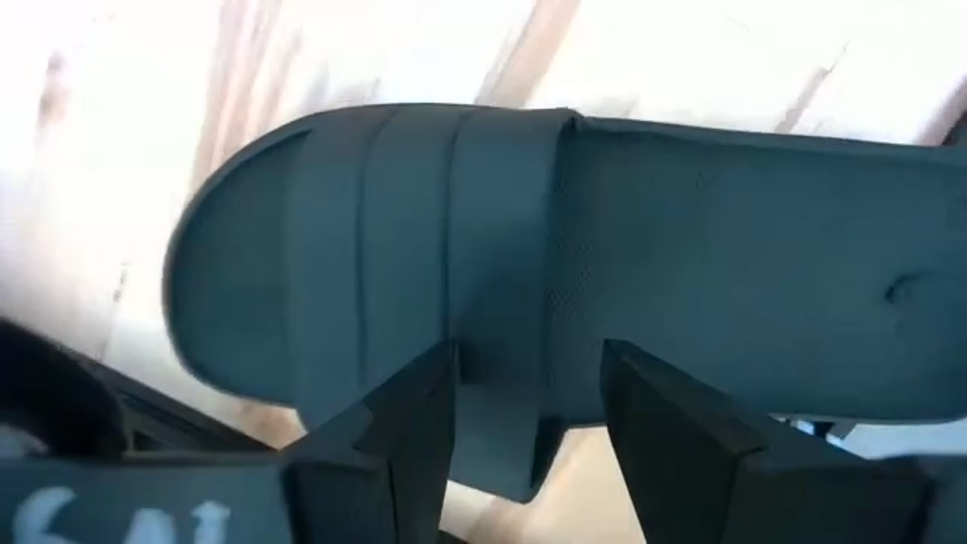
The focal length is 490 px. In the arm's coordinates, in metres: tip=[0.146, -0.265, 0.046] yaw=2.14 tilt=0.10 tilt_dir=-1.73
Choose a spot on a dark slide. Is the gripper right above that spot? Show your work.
Dark slide: at (605, 257)
Going straight down, the gripper lands at: (532, 361)
Gap right in the image ≈ 0.019 m
Gap up in the image ≈ 0.018 m
Image right, in the arm's axes = (cos(yaw), sin(yaw)) = (cos(2.14), sin(2.14)) = (-0.539, 0.842)
Image up, in the arm's axes = (-sin(yaw), cos(yaw)) = (-0.842, -0.539)
Move = gap right × image right + gap up × image up = 0.019 × (-0.539, 0.842) + 0.018 × (-0.842, -0.539) = (-0.025, 0.006) m
Target = tip + move = (0.146, -0.265) + (-0.025, 0.006) = (0.121, -0.259) m
Distance to move = √((-0.025)² + 0.006²) = 0.026 m
Lined up (within 0.02 m)? 0.026 ≥ 0.02, so no
